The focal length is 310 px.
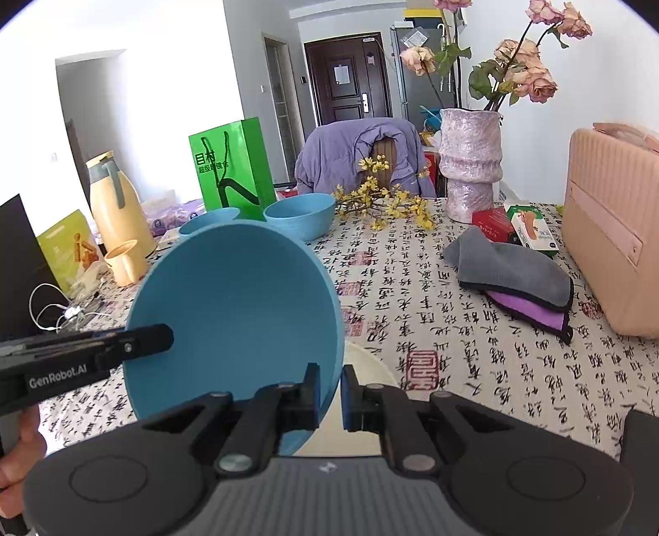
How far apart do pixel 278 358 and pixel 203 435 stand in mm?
121

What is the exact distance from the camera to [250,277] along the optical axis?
0.598 ft

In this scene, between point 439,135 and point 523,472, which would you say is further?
point 439,135

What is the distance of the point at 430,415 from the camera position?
3.16 inches

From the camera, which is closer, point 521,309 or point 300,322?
point 300,322

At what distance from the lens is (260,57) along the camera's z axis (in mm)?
2885

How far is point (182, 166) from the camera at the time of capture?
3049 mm

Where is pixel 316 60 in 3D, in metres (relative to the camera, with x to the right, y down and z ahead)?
(-0.206, -3.304, 4.137)

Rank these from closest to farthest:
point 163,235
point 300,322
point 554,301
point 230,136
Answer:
point 300,322, point 554,301, point 230,136, point 163,235

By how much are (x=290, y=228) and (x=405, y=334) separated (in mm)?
310

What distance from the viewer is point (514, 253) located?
15.64 inches

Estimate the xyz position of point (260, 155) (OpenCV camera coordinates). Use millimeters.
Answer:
(-174, -288, 744)

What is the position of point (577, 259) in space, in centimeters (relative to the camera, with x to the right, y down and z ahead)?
(41.3, -2.6, 40.1)

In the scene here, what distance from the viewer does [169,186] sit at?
3218 mm

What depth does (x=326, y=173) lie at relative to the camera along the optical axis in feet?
4.303

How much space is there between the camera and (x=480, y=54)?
140.9 centimetres

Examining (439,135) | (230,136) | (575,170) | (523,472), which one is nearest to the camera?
(523,472)

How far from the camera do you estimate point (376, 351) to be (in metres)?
0.345

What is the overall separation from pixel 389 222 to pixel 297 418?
60.8 centimetres

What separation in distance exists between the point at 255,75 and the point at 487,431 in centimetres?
358.6

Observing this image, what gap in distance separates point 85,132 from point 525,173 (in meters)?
4.818

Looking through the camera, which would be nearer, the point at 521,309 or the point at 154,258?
the point at 521,309

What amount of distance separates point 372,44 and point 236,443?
515.3 cm
